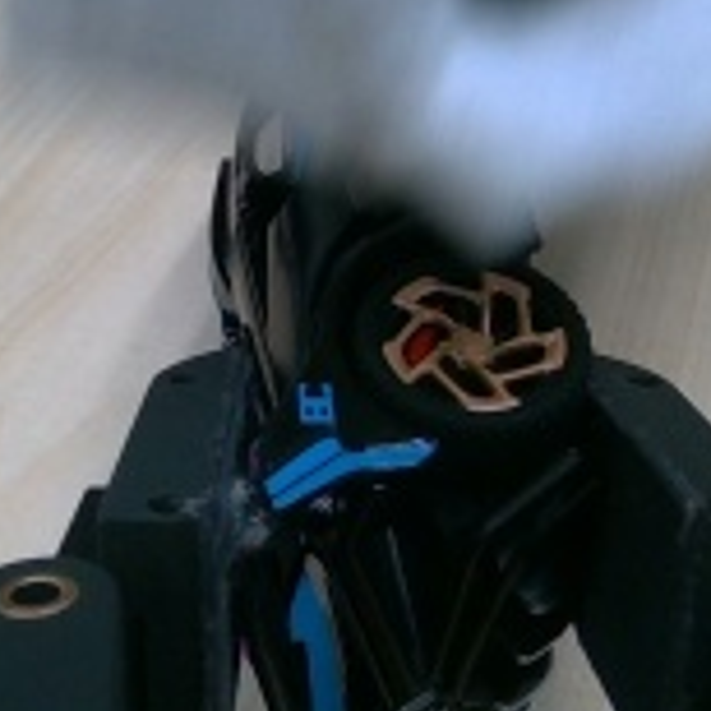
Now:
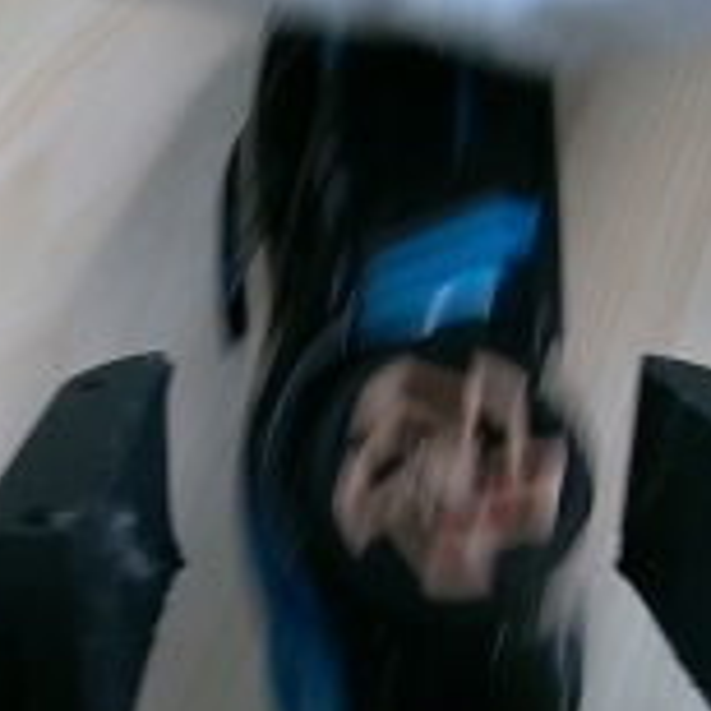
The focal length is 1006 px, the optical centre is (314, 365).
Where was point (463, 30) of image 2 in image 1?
moved
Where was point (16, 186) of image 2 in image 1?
out of view
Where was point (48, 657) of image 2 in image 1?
on the gripper
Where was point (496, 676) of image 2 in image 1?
on the gripper
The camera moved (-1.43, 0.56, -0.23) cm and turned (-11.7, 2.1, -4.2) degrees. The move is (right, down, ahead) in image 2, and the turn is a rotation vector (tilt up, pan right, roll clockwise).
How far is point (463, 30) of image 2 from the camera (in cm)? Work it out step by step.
Match in image 1: it moved, so can't triangulate
Depth: about 8.4 cm
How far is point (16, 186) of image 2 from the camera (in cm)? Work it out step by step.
Match in image 1: out of view, so can't triangulate
Depth: about 17.4 cm
